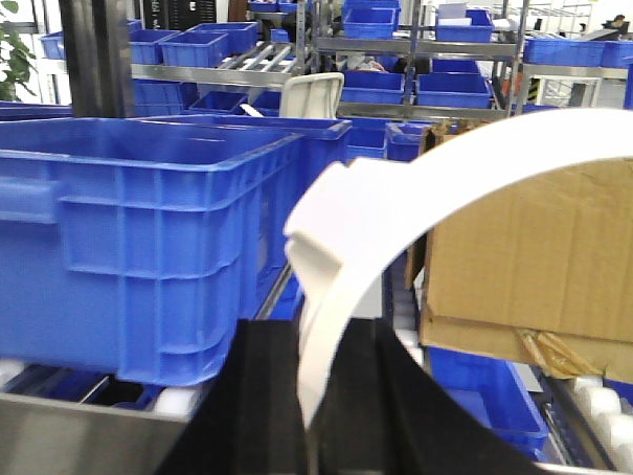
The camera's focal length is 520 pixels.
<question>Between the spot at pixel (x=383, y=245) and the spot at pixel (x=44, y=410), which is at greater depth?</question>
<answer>spot at pixel (x=44, y=410)</answer>
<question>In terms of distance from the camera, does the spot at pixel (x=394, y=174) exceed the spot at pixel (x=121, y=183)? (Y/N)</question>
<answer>N</answer>
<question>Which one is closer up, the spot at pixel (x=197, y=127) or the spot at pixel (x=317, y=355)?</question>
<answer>spot at pixel (x=317, y=355)</answer>
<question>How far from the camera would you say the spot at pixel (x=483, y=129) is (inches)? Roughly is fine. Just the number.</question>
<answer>4</answer>
